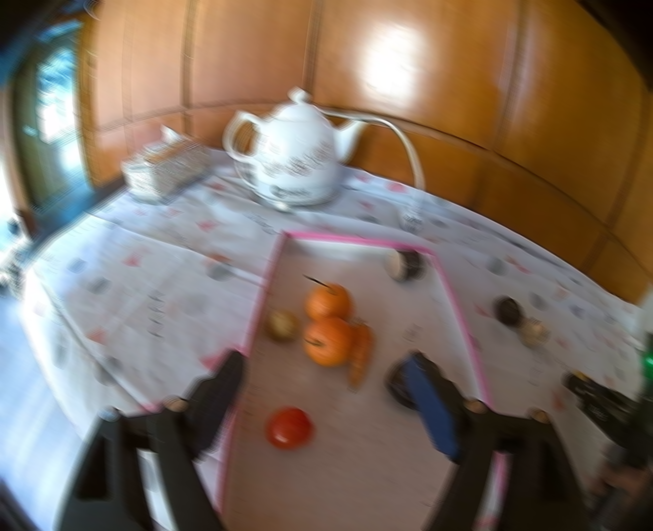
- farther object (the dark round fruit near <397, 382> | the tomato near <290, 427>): dark round fruit
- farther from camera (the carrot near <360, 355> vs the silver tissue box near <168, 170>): silver tissue box
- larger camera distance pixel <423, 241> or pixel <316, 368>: pixel <423, 241>
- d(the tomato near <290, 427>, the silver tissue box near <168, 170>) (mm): 481
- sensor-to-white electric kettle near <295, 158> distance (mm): 330
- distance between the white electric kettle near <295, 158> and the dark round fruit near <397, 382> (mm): 318
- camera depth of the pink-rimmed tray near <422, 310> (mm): 252
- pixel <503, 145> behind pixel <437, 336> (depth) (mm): 103
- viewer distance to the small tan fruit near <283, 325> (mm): 199
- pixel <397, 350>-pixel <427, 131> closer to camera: pixel <397, 350>
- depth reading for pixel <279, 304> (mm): 239
